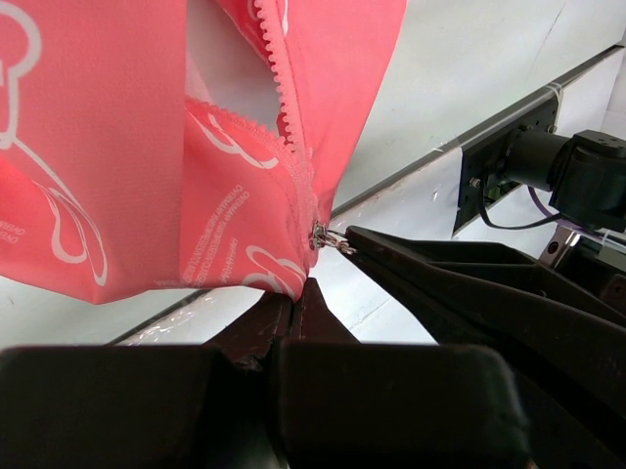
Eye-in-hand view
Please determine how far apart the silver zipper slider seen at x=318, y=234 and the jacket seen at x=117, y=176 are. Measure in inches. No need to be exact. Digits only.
3
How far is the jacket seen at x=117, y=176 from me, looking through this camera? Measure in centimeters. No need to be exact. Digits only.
9
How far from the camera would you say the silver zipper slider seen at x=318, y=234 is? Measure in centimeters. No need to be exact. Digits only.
16
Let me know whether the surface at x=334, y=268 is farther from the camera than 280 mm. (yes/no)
Yes.
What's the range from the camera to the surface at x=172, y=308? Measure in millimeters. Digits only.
265
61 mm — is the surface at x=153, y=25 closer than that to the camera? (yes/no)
No.
